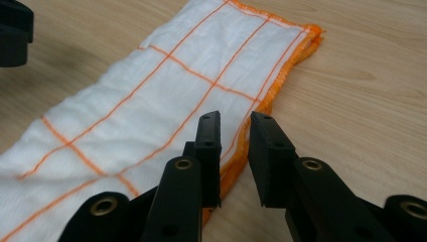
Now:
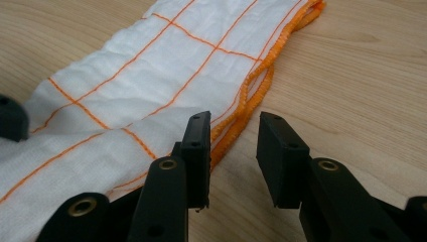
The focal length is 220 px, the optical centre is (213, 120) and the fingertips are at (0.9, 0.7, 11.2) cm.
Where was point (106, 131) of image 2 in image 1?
[100, 178]
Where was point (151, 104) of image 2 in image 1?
[147, 146]
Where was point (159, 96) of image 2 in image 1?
[156, 137]
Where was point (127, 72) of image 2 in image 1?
[123, 109]
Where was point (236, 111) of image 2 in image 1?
[233, 157]
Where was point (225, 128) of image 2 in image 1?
[224, 172]
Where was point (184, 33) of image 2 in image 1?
[182, 68]
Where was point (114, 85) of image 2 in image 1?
[109, 124]
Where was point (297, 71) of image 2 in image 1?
[295, 109]
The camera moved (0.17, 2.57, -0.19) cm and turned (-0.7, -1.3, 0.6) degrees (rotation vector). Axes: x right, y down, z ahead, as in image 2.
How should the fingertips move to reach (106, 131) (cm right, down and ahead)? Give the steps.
Same point in image 1: (100, 178)
Lens distortion: small
With the camera's turn undone = (100, 178) rotated by (0.7, 1.3, -0.6) degrees = (107, 176)
Disparity in y = 176 − 131 = 45 px
Pixels from centre = 176 − 120 = 56 px
Depth = (focal length × move down − pixels from centre × move ahead) ÷ disparity = (220 × 2.57 − 56 × (-0.19)) ÷ 45 = (565.4 − (-10.64)) ÷ 45 = 576.04 ÷ 45 = 12.8 cm
Right of the camera = (x − centre x) × depth ÷ focal length = (106 − 213) × 12.8 ÷ 220 = -6.2 cm
Down from the camera = (y − centre y) × depth ÷ focal length = (131 − 120) × 12.8 ÷ 220 = 0.6 cm
Offset = (right, down, depth) − fingertips = (-6.2, 0.6, 12.8) − (0.9, 0.7, 11.2) = (-7.1, -0.1, 1.6) cm
Would the fingertips close on that exact spot? no
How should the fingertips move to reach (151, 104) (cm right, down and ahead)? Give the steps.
Same point in image 1: (147, 146)
Lens distortion: small
With the camera's turn undone = (147, 146) rotated by (0.7, 1.3, -0.6) degrees = (153, 144)
Disparity in y = 144 − 104 = 40 px
Pixels from centre = 144 − 120 = 24 px
Depth = (focal length × move down − pixels from centre × move ahead) ÷ disparity = (220 × 2.57 − 24 × (-0.19)) ÷ 40 = (565.4 − (-4.56)) ÷ 40 = 569.96 ÷ 40 = 14.2 cm
Right of the camera = (x − centre x) × depth ÷ focal length = (151 − 213) × 14.2 ÷ 220 = -4.0 cm
Down from the camera = (y − centre y) × depth ÷ focal length = (104 − 120) × 14.2 ÷ 220 = -1.0 cm
Offset = (right, down, depth) − fingertips = (-4.0, -1.0, 14.2) − (0.9, 0.7, 11.2) = (-4.9, -1.7, 3.0) cm
Would the fingertips close on that exact spot? no
